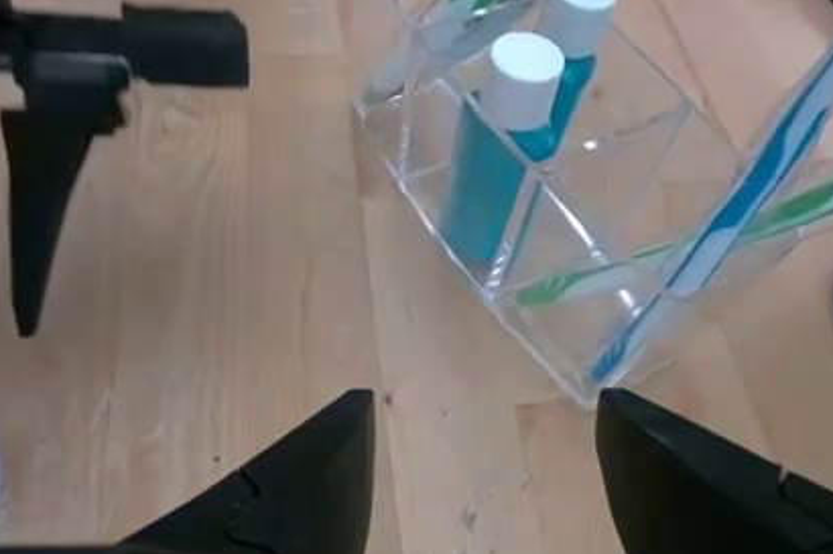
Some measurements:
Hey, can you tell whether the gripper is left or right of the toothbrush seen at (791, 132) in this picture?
left
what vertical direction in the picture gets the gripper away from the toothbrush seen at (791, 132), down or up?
down
